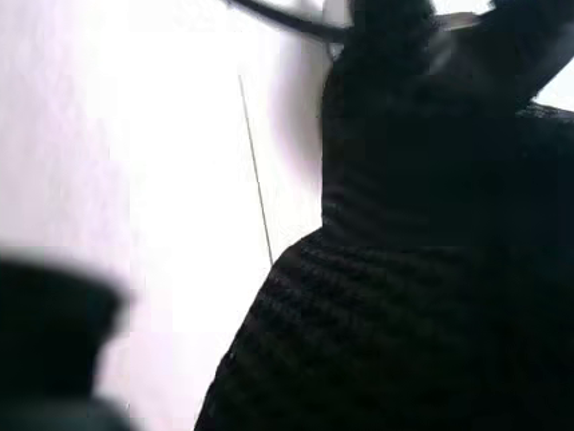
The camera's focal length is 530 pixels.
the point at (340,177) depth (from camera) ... 10 centimetres
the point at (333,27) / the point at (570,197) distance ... 14 centimetres
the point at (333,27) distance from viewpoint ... 19 centimetres
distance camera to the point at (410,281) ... 7 centimetres
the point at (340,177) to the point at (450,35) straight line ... 3 centimetres
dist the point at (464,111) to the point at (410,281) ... 3 centimetres
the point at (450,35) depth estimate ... 10 centimetres
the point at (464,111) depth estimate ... 9 centimetres
